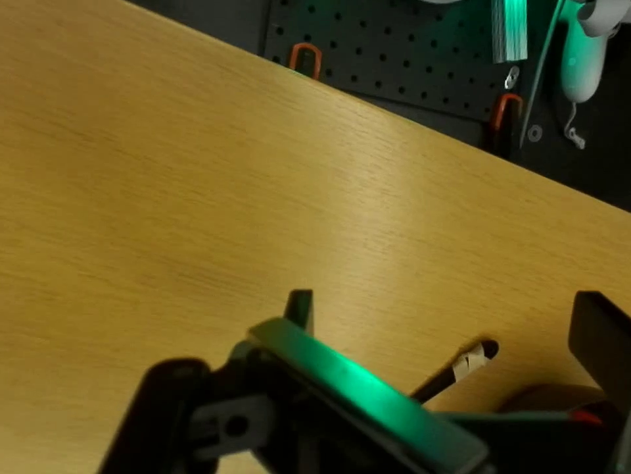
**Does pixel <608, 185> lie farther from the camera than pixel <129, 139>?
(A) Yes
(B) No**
(A) Yes

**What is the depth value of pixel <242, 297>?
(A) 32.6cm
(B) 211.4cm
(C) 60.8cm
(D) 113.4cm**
(A) 32.6cm

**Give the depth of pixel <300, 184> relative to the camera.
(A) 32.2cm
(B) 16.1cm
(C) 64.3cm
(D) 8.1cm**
(A) 32.2cm

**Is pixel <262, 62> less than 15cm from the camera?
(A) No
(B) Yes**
(A) No

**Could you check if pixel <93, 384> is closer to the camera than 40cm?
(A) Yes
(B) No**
(A) Yes

